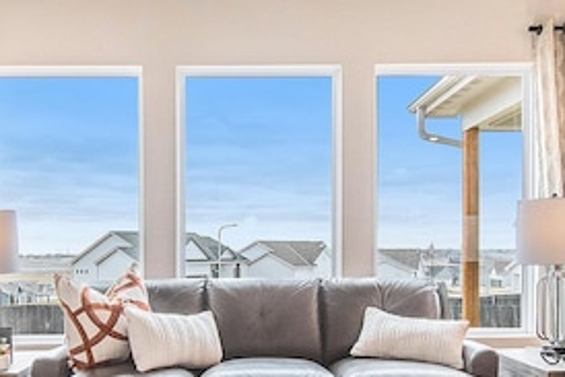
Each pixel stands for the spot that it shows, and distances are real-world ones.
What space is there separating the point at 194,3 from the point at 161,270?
1.65 m

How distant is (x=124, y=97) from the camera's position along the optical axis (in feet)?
14.8

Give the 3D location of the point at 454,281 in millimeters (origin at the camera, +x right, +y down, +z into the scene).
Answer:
(1106, 605, 4575)

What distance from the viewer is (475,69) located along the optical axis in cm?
455

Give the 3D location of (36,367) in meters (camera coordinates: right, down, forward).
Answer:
(-1.13, 0.82, 3.14)

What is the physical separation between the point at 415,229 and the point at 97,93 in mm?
2191

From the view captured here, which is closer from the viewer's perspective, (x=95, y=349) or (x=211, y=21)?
(x=95, y=349)

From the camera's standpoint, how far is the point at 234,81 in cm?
455

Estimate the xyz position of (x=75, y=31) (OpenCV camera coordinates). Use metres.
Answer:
(-1.27, -0.94, 4.39)

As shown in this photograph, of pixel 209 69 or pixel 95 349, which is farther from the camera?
pixel 209 69

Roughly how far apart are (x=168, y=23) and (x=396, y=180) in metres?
1.72

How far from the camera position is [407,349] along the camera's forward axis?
359 cm

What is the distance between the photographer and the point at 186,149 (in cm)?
449

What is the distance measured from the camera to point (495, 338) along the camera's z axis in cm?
443

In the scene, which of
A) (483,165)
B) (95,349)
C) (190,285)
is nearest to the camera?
(95,349)

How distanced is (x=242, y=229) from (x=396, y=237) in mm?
987

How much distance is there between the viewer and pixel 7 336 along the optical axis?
345 cm

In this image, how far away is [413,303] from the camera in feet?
12.8

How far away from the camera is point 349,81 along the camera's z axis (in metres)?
4.47

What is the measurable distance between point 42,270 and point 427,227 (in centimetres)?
247

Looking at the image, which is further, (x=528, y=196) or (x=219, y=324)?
(x=528, y=196)

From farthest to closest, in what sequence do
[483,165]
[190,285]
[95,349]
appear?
[483,165] → [190,285] → [95,349]

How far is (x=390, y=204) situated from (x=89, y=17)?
219 centimetres
